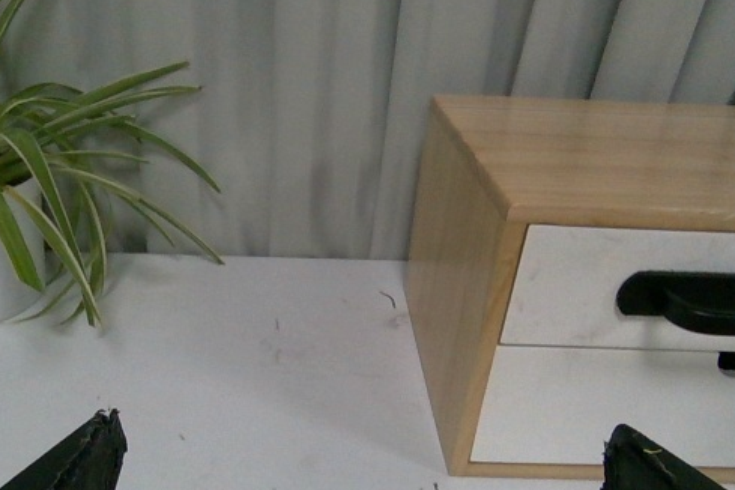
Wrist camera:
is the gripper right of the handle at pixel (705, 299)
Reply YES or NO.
NO

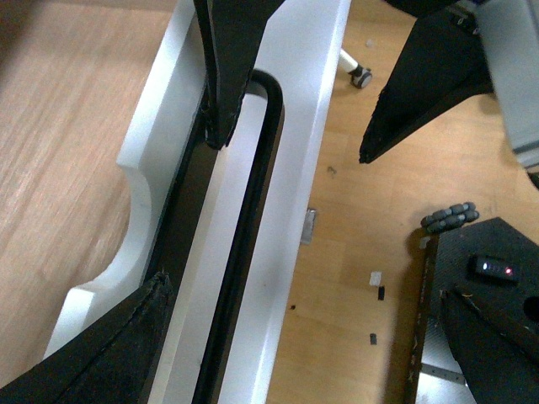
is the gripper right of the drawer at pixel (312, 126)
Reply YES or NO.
NO

